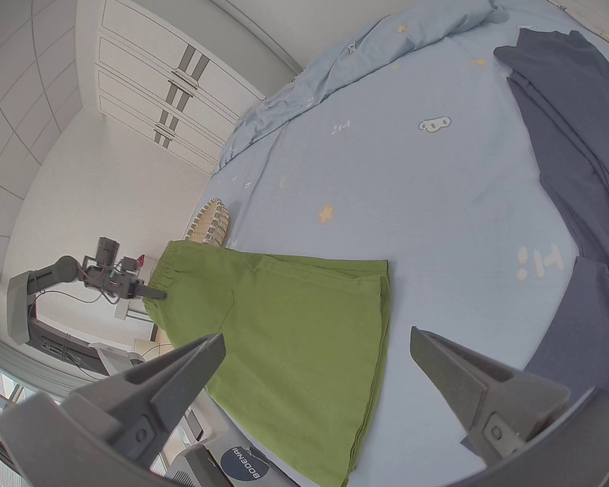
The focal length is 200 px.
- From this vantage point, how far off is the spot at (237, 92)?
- Approx. 117.8 centimeters.
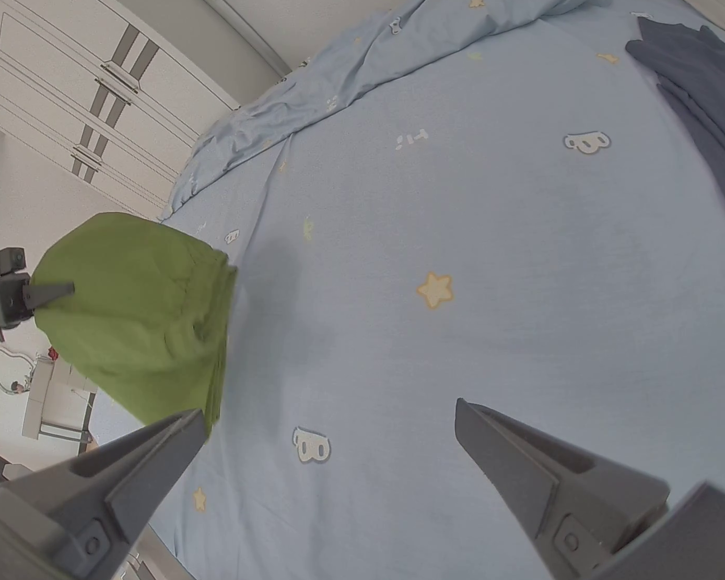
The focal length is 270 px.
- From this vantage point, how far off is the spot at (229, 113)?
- Approx. 105.3 centimeters.
